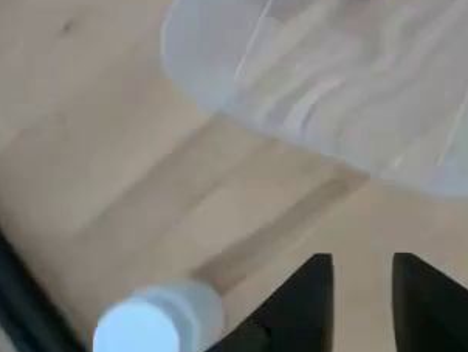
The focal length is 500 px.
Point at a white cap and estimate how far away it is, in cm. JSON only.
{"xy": [160, 326], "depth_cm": 19.9}
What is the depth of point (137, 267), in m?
0.273
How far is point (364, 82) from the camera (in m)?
0.273
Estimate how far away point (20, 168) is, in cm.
28.0
